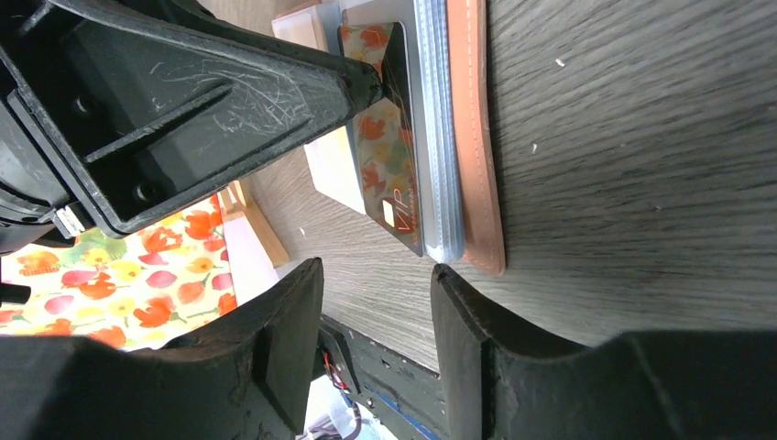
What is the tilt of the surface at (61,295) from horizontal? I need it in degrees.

81 degrees.

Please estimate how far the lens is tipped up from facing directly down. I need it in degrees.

66 degrees.

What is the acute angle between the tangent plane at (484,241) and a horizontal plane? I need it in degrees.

9 degrees.

